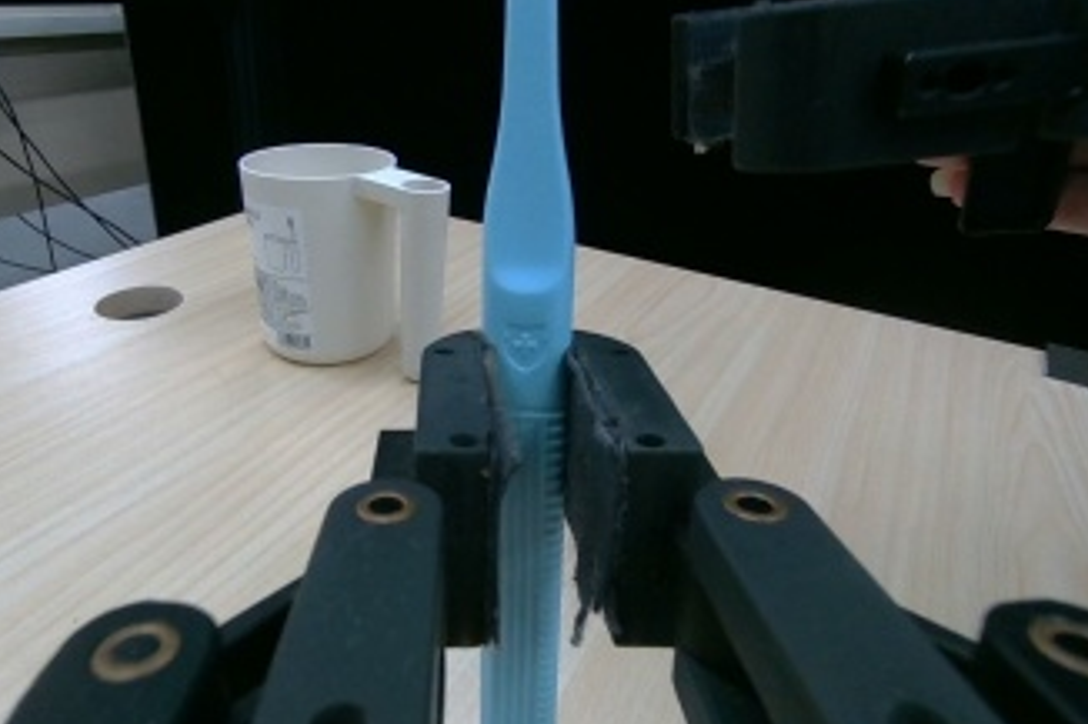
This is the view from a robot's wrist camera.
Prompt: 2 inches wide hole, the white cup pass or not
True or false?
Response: False.

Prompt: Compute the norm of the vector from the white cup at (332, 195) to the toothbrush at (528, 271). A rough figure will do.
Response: 10 inches.

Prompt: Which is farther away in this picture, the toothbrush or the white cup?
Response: The white cup.

